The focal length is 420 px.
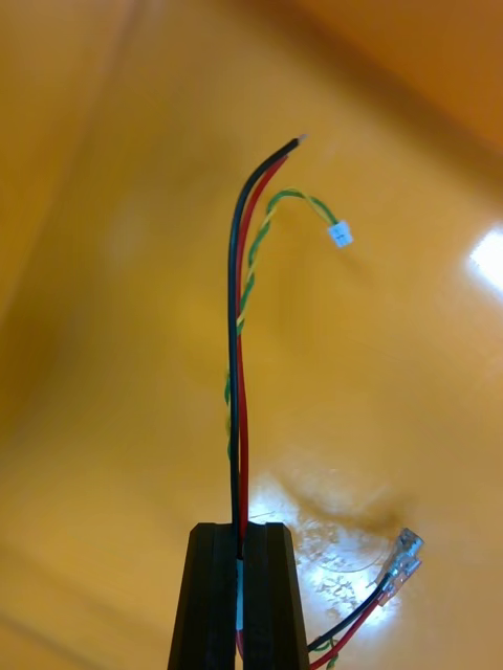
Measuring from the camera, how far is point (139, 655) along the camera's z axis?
0.618 feet

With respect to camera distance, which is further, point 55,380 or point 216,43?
point 55,380

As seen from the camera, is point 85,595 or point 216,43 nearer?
point 216,43

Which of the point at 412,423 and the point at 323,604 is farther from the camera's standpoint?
the point at 323,604

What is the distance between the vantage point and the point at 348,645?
0.176m

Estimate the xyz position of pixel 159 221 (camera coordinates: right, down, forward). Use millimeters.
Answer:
(-26, -36, 130)

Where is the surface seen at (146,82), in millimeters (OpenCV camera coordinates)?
(-28, -73, 119)

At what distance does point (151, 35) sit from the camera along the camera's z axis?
0.377ft

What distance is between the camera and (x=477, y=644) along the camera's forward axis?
16.9 centimetres

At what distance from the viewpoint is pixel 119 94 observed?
0.395 feet

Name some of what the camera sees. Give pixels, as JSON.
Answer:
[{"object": "black-and-red cable", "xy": [239, 345]}]

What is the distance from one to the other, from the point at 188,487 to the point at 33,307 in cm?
8.8

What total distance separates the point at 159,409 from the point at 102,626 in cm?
11.6

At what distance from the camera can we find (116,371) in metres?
0.148

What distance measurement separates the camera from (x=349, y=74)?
0.370 feet

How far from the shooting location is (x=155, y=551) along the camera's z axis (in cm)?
17.1

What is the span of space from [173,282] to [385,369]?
0.249 ft
